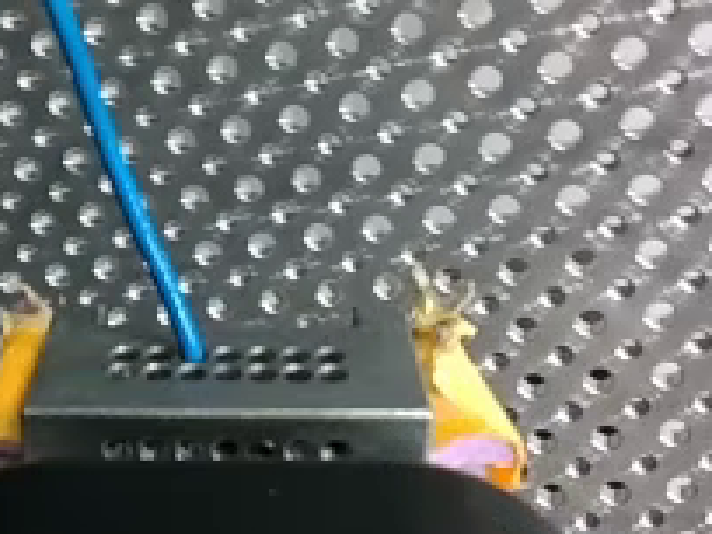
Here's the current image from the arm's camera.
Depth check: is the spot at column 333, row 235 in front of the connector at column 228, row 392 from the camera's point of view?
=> No
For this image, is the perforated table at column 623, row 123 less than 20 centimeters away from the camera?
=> No
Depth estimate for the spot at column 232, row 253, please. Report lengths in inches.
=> 14.0 inches
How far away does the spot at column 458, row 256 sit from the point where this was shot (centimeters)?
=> 34.1 centimeters
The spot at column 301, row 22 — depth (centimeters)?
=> 32.8 centimeters
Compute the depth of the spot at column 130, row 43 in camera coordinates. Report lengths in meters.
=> 0.340 meters
